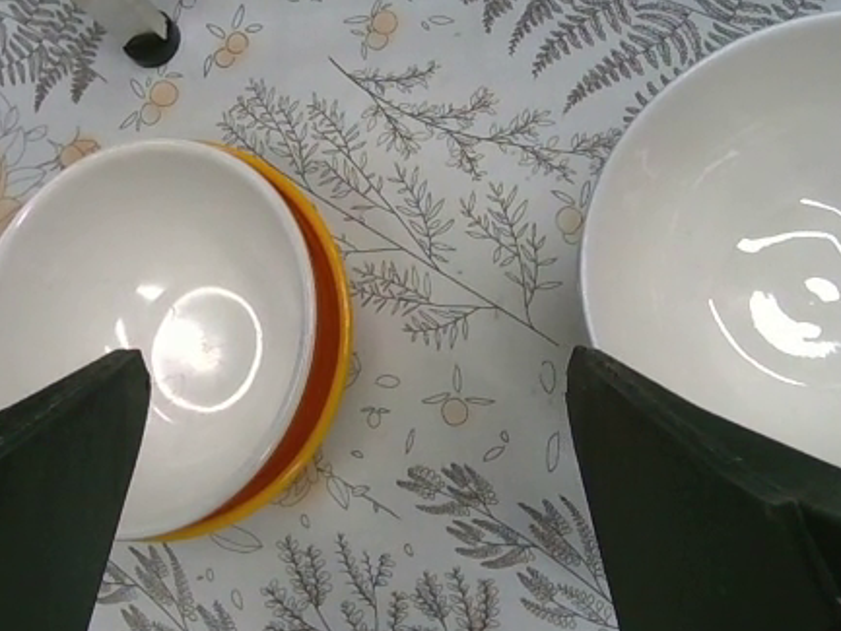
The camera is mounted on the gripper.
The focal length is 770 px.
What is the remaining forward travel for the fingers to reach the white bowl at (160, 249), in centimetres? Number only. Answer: 9.0
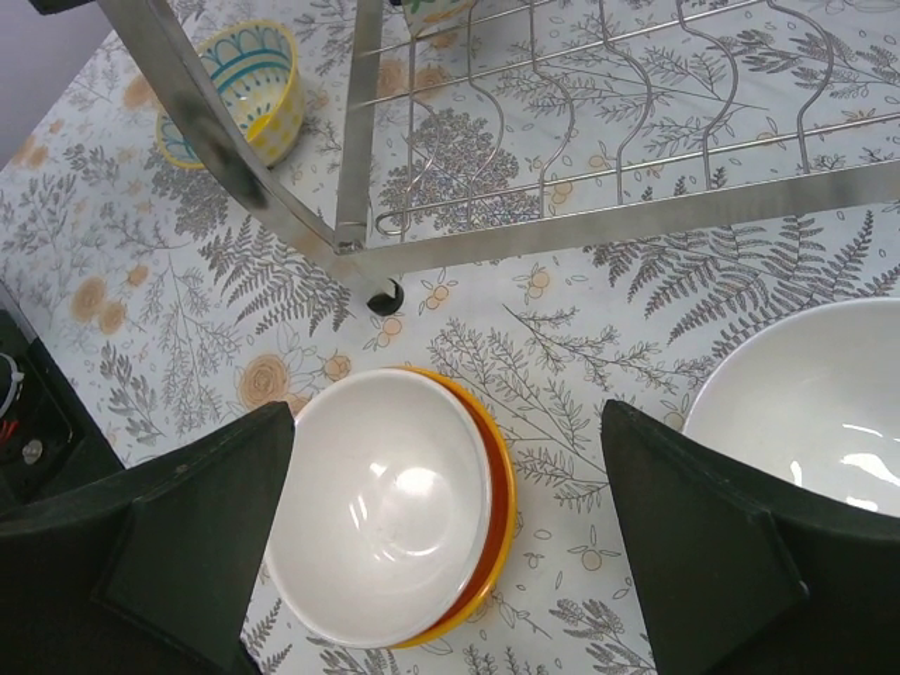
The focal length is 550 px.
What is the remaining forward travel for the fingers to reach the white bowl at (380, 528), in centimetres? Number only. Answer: 2.6
